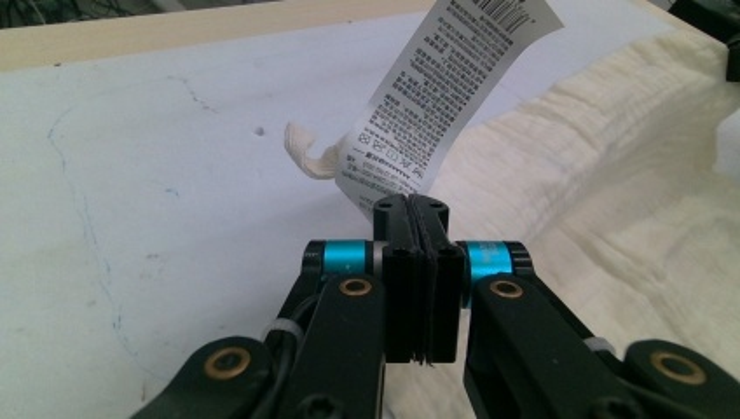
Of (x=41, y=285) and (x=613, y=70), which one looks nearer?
(x=41, y=285)

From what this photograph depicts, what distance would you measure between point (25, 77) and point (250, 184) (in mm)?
141

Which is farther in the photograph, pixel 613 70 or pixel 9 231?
pixel 613 70

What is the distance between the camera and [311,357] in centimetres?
5.4

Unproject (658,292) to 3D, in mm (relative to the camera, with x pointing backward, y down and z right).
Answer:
(-201, 44, 155)

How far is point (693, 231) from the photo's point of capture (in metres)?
0.237

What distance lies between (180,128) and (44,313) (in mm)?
107

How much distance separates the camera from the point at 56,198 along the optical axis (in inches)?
6.52

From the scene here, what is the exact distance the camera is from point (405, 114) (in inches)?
5.30

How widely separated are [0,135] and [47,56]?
2.62 inches

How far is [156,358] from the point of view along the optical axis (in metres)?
0.136

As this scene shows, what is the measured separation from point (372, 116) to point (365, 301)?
0.272 ft

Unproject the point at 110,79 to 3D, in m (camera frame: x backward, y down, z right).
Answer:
(-0.216, -0.075, -0.149)

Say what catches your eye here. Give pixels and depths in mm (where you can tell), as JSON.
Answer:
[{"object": "cream cloth", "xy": [629, 175], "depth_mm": 245}, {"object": "white care tag", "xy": [440, 96]}]

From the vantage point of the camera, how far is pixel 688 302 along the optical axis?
0.659 ft

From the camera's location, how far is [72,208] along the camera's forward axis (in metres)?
0.164

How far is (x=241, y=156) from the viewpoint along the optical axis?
201 millimetres

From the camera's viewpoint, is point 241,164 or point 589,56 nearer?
point 241,164
